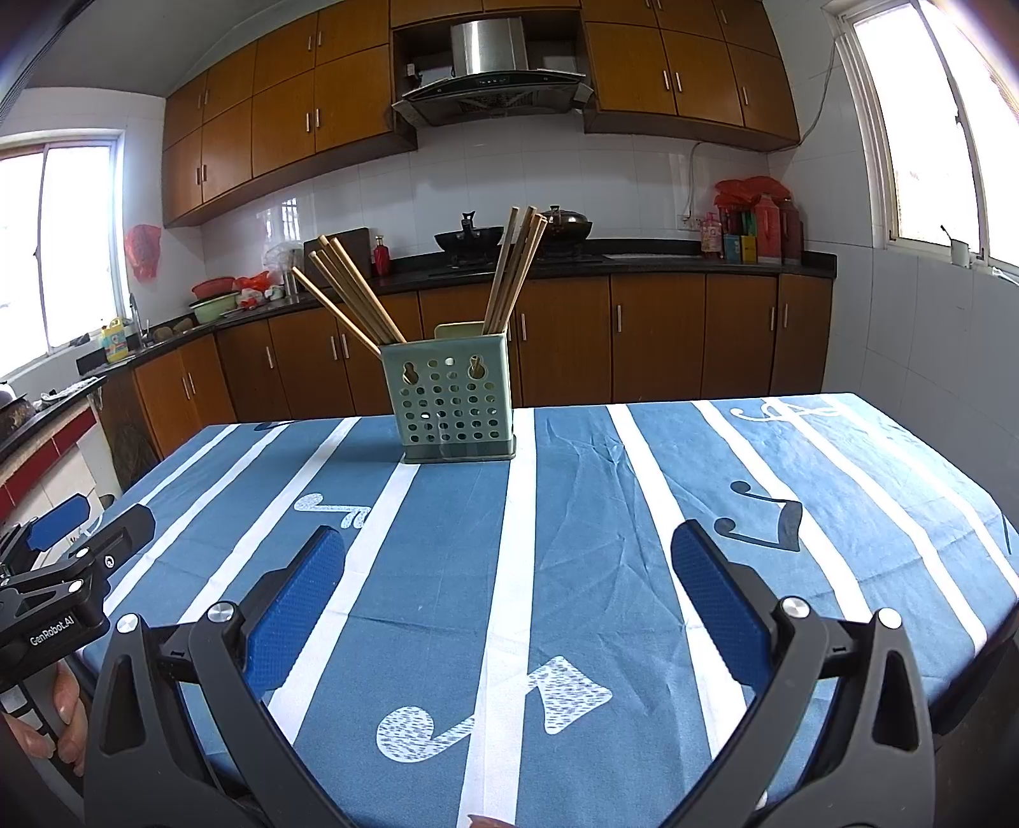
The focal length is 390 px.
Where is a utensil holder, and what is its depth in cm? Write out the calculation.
Position in the image: (447, 383)
Opposite edges: (441, 325), (453, 461)
Apparent span = sqrt((453 - 441)^2 + (461 - 325)^2) = 137 px
Actual span: about 15.5 cm
Depth = focal length * actual span / apparent span = 390 * 15.5 / 137 = 44.1 cm
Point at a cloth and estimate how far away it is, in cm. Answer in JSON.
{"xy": [507, 653], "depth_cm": 21.5}
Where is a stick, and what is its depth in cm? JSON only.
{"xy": [490, 311], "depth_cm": 36.6}
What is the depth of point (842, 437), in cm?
39.4
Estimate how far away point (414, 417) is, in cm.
42.3
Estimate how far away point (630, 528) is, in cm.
31.3
